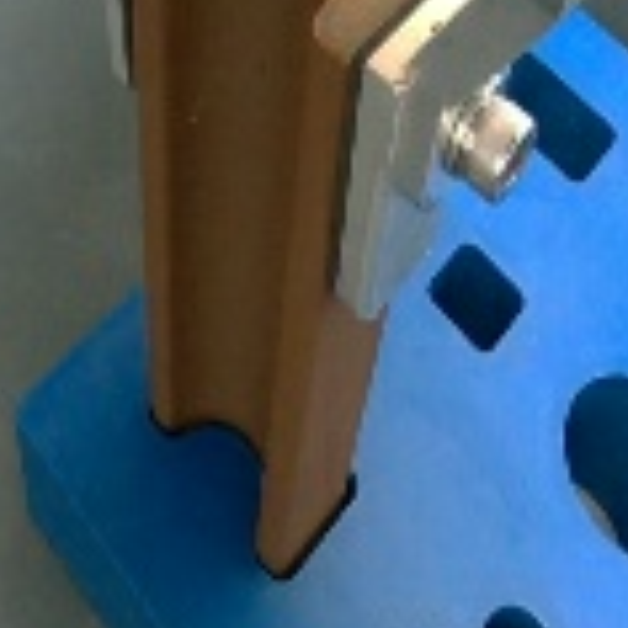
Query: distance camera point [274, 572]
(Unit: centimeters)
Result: 20.1 centimeters
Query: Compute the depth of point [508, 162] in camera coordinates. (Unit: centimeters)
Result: 11.1 centimeters
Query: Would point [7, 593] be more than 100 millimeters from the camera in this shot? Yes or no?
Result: yes
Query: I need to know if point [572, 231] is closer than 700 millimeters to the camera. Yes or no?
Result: yes
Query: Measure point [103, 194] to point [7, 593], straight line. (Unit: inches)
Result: 4.6 inches
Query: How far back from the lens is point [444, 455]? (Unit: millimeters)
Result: 227 millimeters
